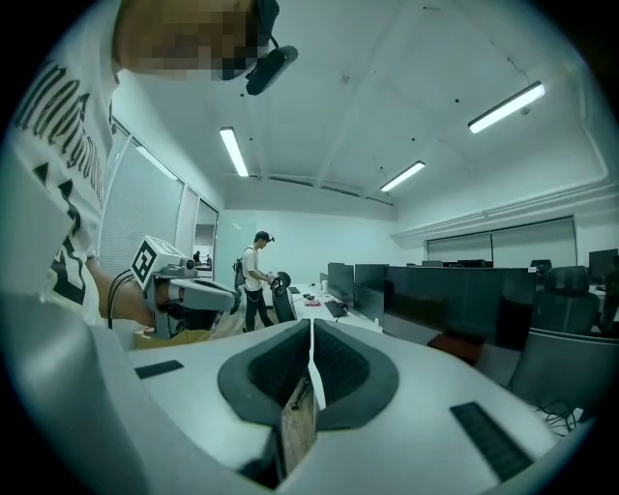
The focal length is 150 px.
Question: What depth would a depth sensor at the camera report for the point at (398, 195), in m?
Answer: approximately 4.24 meters

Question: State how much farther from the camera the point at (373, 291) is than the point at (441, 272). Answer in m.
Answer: approximately 0.68 meters

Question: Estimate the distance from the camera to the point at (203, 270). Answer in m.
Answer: approximately 2.92 meters

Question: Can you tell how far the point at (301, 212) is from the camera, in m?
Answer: approximately 3.75 meters

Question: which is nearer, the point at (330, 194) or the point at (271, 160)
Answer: the point at (271, 160)

